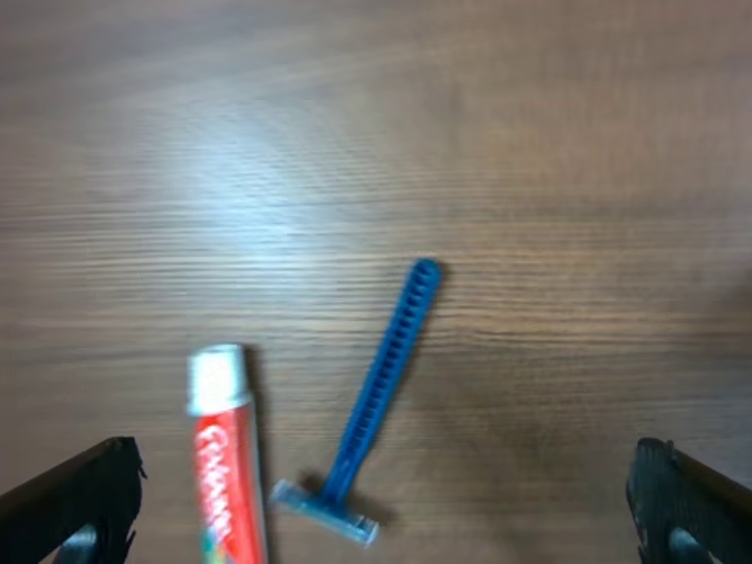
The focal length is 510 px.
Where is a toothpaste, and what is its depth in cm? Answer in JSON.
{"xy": [221, 408], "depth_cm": 20.6}
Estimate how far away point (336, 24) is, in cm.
20.9
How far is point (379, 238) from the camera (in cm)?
21.2
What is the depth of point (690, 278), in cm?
19.5
